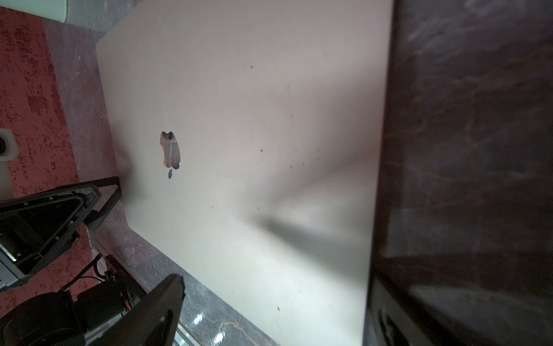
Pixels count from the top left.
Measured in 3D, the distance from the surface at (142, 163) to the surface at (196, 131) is 11 centimetres.
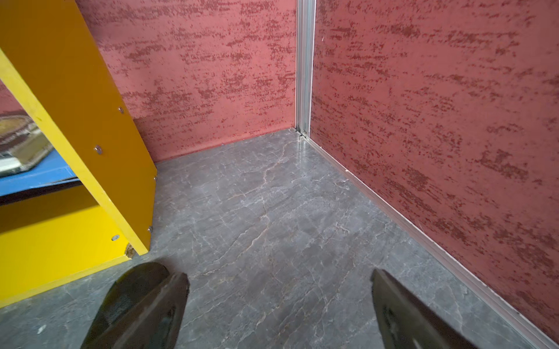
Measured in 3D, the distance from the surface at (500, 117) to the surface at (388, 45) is 17 centimetres.
